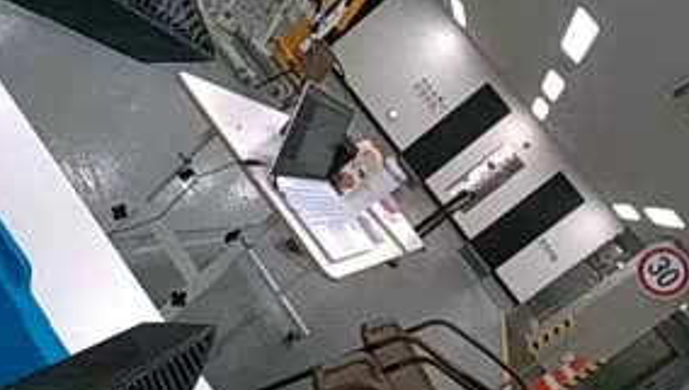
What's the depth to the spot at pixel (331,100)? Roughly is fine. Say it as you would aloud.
Four feet
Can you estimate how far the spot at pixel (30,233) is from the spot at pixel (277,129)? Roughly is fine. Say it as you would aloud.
Four feet
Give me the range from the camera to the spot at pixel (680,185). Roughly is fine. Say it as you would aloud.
Seventeen feet
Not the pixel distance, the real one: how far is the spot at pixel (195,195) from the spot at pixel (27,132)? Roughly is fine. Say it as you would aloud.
Seven feet
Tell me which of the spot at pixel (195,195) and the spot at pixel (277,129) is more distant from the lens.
The spot at pixel (195,195)
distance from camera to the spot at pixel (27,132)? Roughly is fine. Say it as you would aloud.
Two feet
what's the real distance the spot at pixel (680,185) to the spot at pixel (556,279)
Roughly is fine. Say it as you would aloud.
Twelve feet
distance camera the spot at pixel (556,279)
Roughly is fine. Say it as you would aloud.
Twenty-nine feet
